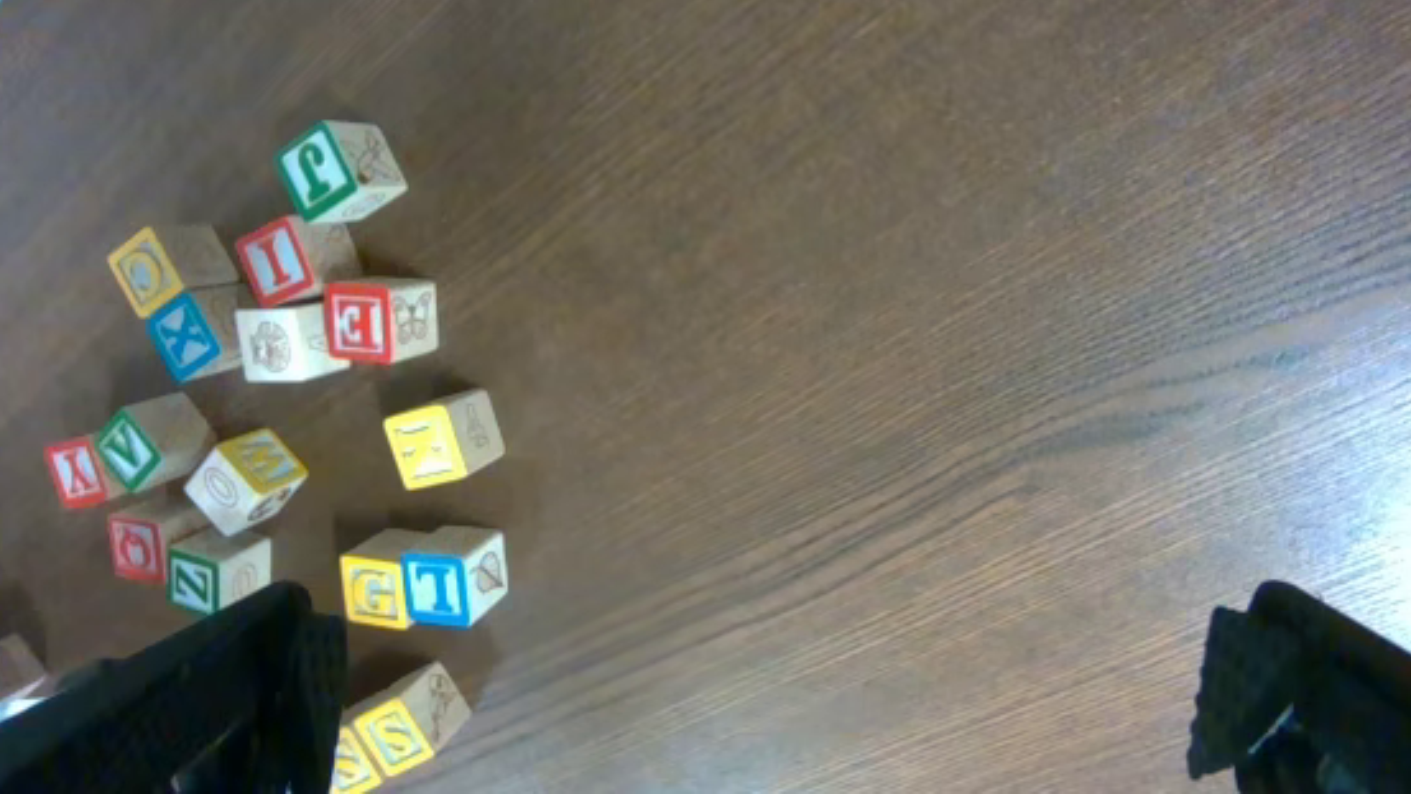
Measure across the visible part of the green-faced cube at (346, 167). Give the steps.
Actual size ~ 4.1 cm
Edges: (290, 196), (385, 148)
Size in pixels = sqrt((385 - 290)**2 + (196 - 148)**2) = 106 px
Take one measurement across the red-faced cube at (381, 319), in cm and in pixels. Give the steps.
Actual size ~ 3.3 cm
Edges: (381, 279), (381, 363)
Size in pixels = 363 - 279 = 84 px
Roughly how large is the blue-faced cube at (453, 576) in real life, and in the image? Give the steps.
Actual size ~ 4.1 cm
Edges: (404, 576), (506, 576)
Size in pixels = 506 - 404 = 102 px
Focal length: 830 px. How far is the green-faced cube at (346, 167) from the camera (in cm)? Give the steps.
Depth = focal length * actual size / size in pixels = 830 * 4.1 / 106 = 32.1 cm
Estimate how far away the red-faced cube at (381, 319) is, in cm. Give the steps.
Depth = focal length * actual size / size in pixels = 830 * 3.3 / 84 = 32.6 cm
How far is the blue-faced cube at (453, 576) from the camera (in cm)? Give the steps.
Depth = focal length * actual size / size in pixels = 830 * 4.1 / 102 = 33.4 cm
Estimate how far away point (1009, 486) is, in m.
0.299
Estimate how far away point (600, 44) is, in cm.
31.2
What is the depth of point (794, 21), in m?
0.292
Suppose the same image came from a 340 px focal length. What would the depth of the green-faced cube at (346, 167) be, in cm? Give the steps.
Depth = focal length * actual size / size in pixels = 340 * 4.1 / 106 = 13.2 cm
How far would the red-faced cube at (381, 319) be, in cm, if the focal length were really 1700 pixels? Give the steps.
Depth = focal length * actual size / size in pixels = 1700 * 3.3 / 84 = 66.8 cm
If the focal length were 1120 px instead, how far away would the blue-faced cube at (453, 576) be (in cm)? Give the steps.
Depth = focal length * actual size / size in pixels = 1120 * 4.1 / 102 = 45.0 cm
